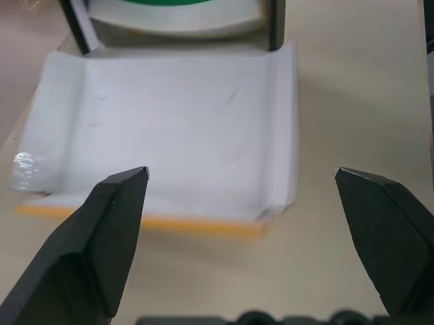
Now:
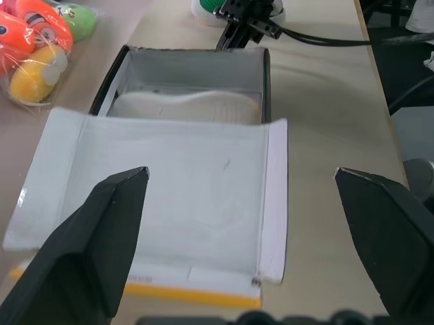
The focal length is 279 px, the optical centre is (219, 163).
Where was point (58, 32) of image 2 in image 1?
out of view
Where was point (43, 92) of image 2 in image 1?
out of view
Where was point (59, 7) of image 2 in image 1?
out of view
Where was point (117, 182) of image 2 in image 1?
on the gripper
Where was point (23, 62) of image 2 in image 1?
out of view
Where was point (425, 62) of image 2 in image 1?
out of view
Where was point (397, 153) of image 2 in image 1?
[424, 70]
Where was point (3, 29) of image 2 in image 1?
out of view
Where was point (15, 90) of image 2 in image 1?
out of view
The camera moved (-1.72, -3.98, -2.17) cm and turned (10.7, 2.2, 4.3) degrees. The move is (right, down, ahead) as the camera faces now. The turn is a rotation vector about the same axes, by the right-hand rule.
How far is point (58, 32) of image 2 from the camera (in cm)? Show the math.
Same point in image 1: out of view, so can't triangulate
Depth ≈ 35.0 cm
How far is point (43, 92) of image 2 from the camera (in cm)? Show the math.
Same point in image 1: out of view, so can't triangulate
Depth ≈ 33.3 cm
